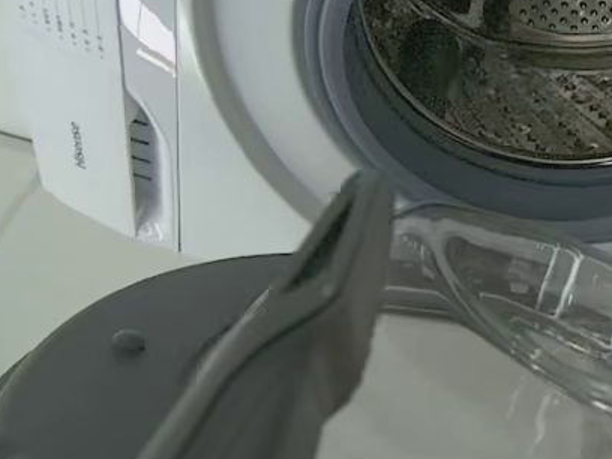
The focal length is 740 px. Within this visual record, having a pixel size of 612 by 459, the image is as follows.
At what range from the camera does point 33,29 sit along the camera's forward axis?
1.875 feet

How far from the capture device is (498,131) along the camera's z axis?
0.715 metres

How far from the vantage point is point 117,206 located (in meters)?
0.696

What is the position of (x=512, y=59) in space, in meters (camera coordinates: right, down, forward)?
(0.243, -0.208, 0.871)

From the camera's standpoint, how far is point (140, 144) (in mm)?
626

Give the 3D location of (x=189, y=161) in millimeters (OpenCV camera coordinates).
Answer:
(-87, -55, 623)

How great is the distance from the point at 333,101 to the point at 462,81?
32.6cm

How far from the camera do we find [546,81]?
2.751 ft

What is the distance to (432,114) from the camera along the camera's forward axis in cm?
64.2

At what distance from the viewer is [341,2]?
1.558 ft

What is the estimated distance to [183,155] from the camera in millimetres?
618

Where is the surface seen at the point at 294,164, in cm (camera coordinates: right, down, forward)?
(-0.9, -5.3, 62.4)

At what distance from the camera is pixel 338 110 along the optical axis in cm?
55.6
